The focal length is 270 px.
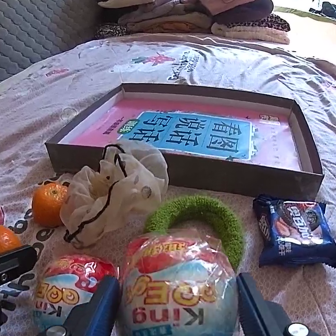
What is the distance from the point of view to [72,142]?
0.339 m

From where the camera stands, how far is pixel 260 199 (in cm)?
22.0

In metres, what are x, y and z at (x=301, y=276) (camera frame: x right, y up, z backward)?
(0.099, -0.077, -0.167)

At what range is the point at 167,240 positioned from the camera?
10.8 cm

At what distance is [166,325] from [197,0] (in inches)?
56.28

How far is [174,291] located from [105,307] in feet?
0.091

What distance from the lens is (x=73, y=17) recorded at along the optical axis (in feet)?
3.618

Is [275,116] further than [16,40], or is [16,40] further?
[16,40]

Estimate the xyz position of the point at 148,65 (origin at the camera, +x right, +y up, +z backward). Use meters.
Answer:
(-0.050, 0.260, -0.634)

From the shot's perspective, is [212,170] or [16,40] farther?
[16,40]

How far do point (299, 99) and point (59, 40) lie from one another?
3.398 feet

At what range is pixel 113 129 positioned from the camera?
369 mm

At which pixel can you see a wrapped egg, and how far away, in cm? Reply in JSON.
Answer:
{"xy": [178, 309], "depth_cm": 8.1}

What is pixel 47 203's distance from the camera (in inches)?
8.37

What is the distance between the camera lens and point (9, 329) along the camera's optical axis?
0.446 feet

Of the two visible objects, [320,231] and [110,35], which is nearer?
[320,231]

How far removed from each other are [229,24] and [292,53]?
44.3cm

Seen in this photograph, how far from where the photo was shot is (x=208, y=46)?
831mm
